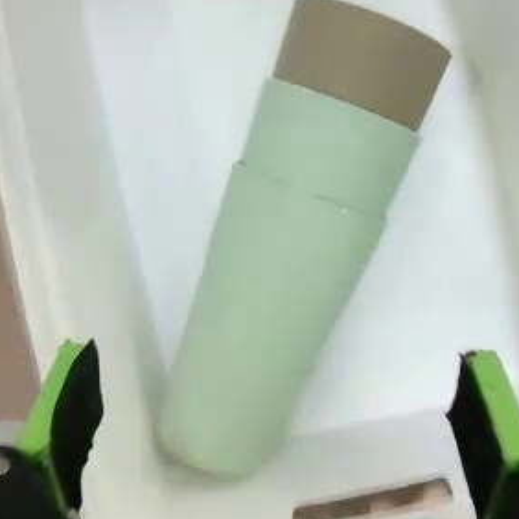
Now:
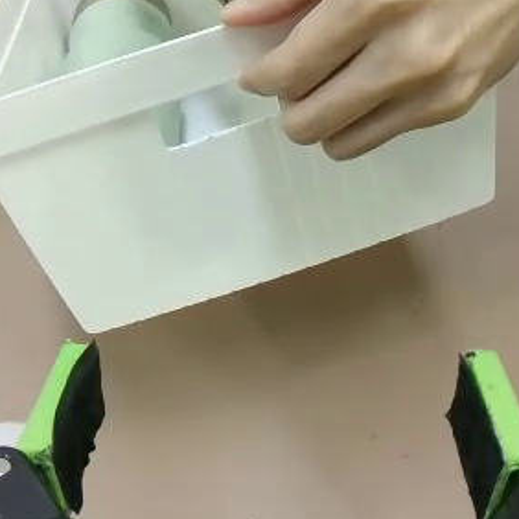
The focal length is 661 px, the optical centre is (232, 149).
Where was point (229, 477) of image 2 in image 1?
out of view
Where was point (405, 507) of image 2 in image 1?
out of view
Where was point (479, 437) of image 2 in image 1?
on the gripper
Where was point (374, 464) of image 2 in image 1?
out of view
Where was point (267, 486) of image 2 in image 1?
out of view
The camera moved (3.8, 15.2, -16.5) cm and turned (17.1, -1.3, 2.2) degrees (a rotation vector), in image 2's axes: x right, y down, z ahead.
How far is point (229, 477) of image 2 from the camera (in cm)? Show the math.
Same point in image 1: out of view, so can't triangulate
Depth by eye ~ 41.8 cm
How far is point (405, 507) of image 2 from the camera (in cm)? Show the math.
Same point in image 1: out of view, so can't triangulate
Depth by eye ~ 39.3 cm
